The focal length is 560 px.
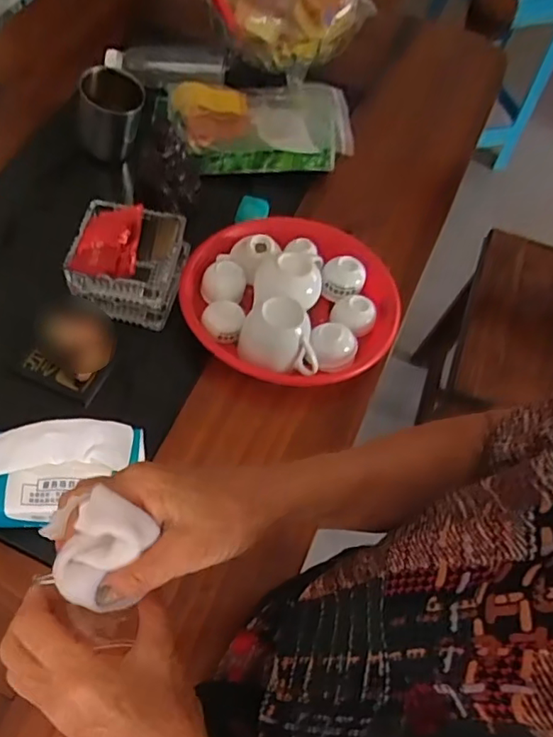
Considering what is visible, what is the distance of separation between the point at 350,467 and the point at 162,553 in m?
0.124

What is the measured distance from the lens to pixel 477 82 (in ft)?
3.966

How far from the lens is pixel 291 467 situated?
0.322 m

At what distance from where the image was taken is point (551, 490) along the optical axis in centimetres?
28.2

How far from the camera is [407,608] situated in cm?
27.2

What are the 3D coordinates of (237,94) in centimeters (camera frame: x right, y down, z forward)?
(-7.9, -37.7, 95.7)

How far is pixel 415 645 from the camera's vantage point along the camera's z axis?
25.4cm

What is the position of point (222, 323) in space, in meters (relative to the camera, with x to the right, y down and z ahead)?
(-0.072, -0.043, 0.694)

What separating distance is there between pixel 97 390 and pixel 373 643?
43.7 cm

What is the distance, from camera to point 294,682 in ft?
1.042

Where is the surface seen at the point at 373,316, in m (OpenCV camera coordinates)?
(0.101, -0.046, 0.746)

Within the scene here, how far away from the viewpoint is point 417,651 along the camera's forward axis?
25.1 cm

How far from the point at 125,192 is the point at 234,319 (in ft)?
1.124

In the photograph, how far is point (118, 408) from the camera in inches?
25.00

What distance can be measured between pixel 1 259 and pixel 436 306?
3.978ft

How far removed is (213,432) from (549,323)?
3.547 feet

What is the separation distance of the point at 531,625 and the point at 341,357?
1.617 feet

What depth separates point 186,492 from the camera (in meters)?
0.275
